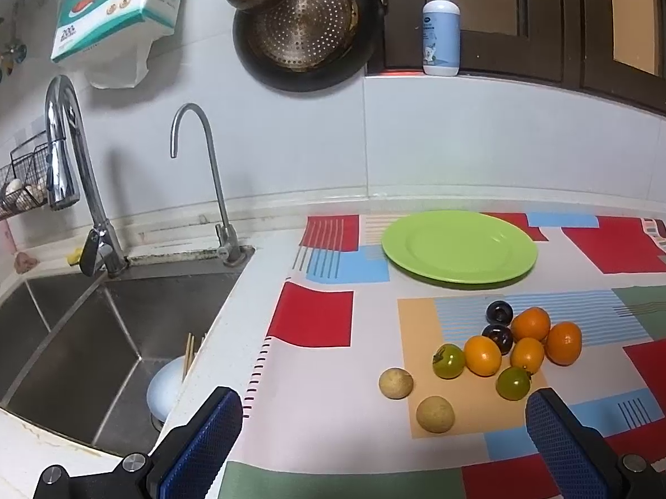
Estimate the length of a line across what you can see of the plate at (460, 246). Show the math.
True size ≈ 21.8 cm
Opposite edges: (380, 237), (537, 258)
Size in pixels = √((537 - 380)² + (258 - 237)²) = 158 px
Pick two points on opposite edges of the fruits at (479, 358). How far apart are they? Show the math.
True size ≈ 3.1 cm
Opposite edges: (468, 369), (494, 344)
Size in pixels = √((494 - 468)² + (369 - 344)²) = 36 px
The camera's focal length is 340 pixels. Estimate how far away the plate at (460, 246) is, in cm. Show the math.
Distance from the camera = focal length · true size / size in pixels = 340 · 21.8 / 158 = 46.9 cm
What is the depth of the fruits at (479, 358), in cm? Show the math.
Distance from the camera = focal length · true size / size in pixels = 340 · 3.1 / 36 = 29.3 cm
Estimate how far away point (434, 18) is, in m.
0.40
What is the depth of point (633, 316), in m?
0.34
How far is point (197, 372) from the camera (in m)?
0.30
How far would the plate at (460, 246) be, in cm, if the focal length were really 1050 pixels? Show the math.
Distance from the camera = focal length · true size / size in pixels = 1050 · 21.8 / 158 = 144.9 cm
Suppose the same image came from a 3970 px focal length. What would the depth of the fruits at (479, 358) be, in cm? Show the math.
Distance from the camera = focal length · true size / size in pixels = 3970 · 3.1 / 36 = 341.9 cm
